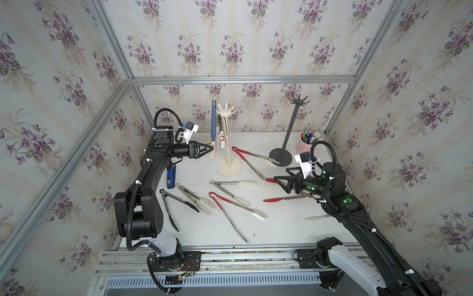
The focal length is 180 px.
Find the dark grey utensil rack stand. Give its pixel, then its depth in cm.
(281, 157), 108.5 cm
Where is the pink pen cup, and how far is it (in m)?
(307, 137), 1.046 m
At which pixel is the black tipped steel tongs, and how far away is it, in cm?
(165, 193), 92.7 cm
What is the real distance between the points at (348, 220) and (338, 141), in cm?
80.5
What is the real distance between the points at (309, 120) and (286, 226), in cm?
71.7
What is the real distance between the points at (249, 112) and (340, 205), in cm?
78.4
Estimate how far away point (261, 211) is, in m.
0.88
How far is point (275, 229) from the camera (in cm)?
83.1
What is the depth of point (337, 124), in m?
1.18
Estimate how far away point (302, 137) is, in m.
1.06
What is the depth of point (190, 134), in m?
0.74
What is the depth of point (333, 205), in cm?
54.4
